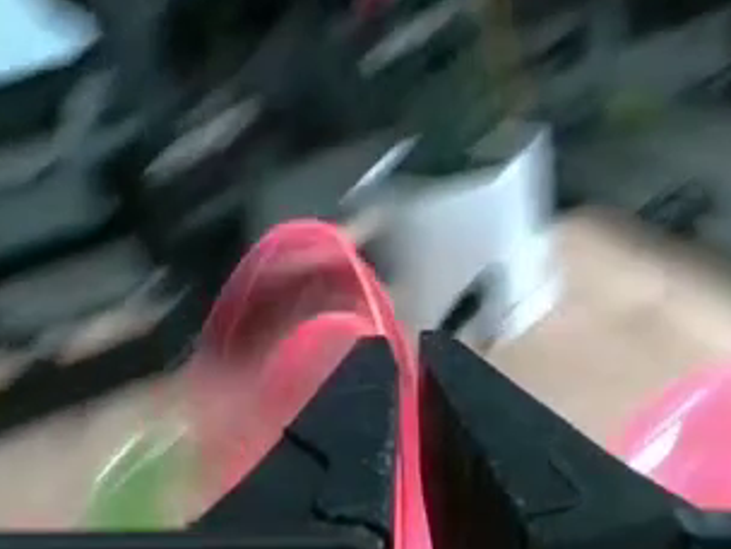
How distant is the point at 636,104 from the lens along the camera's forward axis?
3.698 m

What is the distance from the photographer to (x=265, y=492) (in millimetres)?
65

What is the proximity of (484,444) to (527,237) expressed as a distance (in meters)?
0.560

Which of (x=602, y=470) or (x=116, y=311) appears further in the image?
(x=116, y=311)

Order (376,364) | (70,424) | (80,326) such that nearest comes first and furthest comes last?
(376,364), (70,424), (80,326)

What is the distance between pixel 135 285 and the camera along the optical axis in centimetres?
91.9

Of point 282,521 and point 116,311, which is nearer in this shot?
point 282,521

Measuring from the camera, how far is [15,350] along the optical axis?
2.391 ft

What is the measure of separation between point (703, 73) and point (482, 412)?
410.2 centimetres

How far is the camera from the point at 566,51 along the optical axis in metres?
3.544

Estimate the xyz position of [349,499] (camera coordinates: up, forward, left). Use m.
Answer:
(-0.018, 0.063, 0.001)

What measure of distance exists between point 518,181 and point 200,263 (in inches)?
10.96

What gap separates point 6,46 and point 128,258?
246.5cm

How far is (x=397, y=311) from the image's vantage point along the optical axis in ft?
2.168

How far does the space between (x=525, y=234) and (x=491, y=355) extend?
98 mm

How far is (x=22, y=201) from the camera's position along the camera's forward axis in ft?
3.760

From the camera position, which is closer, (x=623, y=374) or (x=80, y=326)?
(x=623, y=374)

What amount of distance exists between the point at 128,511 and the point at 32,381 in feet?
0.735

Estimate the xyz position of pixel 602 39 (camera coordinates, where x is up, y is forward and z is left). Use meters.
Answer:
(1.084, 3.600, -1.090)

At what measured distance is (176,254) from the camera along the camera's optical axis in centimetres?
67.3

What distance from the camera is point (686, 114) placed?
11.469ft

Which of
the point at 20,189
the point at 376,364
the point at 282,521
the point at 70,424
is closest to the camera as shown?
the point at 282,521

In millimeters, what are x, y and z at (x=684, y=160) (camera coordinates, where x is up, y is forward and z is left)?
(446, 3062, -1233)
